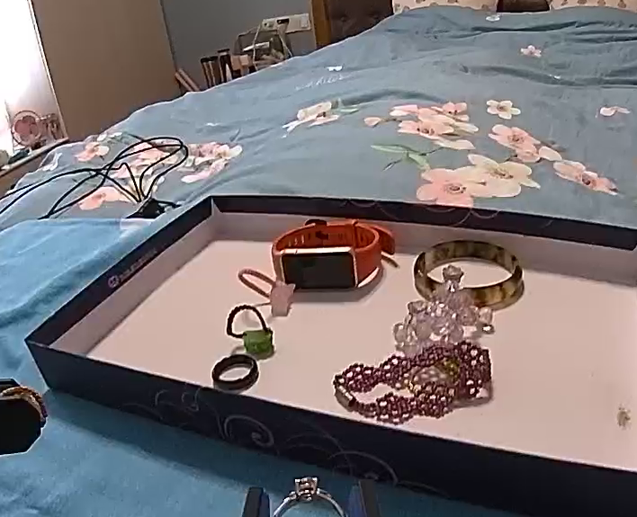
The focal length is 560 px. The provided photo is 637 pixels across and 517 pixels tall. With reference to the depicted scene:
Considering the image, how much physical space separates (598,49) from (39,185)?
1.57m

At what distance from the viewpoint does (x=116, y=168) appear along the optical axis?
1.01 meters

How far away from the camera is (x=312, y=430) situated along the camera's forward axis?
191 millimetres

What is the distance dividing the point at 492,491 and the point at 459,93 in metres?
0.87

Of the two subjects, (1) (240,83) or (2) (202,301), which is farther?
(1) (240,83)

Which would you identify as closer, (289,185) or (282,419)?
(282,419)

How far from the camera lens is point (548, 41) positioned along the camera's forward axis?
158.6cm

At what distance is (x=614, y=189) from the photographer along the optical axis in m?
0.61

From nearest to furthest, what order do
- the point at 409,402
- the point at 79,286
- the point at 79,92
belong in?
1. the point at 409,402
2. the point at 79,286
3. the point at 79,92

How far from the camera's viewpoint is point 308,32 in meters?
2.49

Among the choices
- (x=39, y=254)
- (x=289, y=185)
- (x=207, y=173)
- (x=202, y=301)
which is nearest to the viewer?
(x=202, y=301)

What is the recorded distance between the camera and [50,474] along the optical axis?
214 millimetres

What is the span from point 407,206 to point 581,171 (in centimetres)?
43.2

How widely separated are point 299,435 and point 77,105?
261.8 centimetres

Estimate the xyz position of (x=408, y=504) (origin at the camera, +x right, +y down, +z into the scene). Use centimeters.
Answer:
(3.3, 8.6, 18.0)

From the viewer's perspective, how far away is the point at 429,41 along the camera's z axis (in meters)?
1.70

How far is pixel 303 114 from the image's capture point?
3.254ft

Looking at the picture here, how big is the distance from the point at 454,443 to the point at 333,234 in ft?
0.68

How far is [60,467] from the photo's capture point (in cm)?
21.8

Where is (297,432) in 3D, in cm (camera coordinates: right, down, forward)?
(-0.8, 6.3, 19.5)

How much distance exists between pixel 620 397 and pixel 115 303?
0.28 m

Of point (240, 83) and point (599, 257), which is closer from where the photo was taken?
point (599, 257)

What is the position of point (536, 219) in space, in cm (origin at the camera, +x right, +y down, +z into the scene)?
(12.7, -2.6, 30.8)
